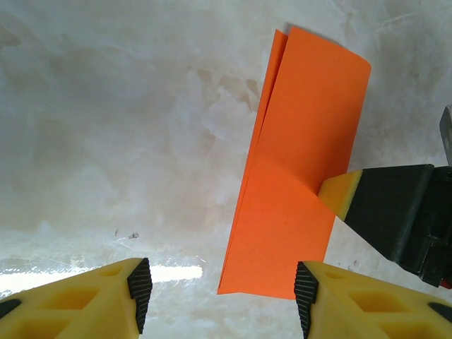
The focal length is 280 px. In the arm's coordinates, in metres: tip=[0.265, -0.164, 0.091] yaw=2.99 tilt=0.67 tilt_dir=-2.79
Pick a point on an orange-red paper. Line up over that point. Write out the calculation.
Orange-red paper: at (316, 80)
Going straight down, the gripper lands at: (143, 214)
Gap right in the image ≈ 0.140 m
Gap up in the image ≈ 0.087 m
Image right, in the arm's axes = (cos(yaw), sin(yaw)) = (cos(2.99), sin(2.99)) = (-0.989, 0.151)
Image up, in the arm's axes = (-sin(yaw), cos(yaw)) = (-0.151, -0.989)
Move = gap right × image right + gap up × image up = 0.140 × (-0.989, 0.151) + 0.087 × (-0.151, -0.989) = (-0.152, -0.065) m
Goal = tip + move = (0.265, -0.164) + (-0.152, -0.065) = (0.113, -0.229) m
Distance to move = √((-0.152)² + (-0.065)²) = 0.165 m
Lined up before moving (within 0.02 m)? 0.165 ≥ 0.02, so no
